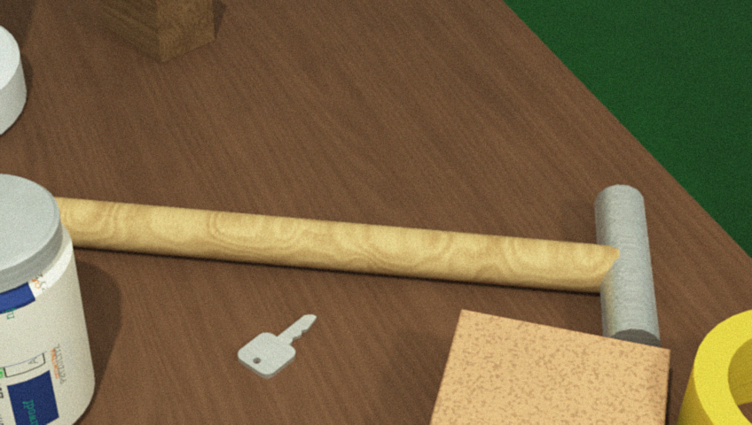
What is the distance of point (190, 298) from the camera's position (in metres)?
0.61

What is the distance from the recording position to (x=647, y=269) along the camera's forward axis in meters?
0.61

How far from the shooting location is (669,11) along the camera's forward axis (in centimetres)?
264.8

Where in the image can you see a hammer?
[402,251]

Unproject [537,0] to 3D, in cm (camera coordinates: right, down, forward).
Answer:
(35.6, -46.7, 266.5)

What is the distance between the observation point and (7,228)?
0.48 m

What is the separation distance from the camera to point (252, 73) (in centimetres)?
77.2

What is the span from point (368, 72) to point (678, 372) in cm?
29.7

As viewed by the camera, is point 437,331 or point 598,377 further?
point 437,331

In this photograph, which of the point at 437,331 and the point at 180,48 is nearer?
the point at 437,331

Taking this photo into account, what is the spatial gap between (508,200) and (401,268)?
97 millimetres

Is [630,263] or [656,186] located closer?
[630,263]

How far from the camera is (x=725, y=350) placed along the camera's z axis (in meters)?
0.53

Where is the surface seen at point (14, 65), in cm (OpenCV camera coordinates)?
(-21.3, -8.7, 71.3)

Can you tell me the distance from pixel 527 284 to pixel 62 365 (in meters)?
0.23

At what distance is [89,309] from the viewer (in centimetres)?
60.4

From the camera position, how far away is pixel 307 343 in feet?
1.94

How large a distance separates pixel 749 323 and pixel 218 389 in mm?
244
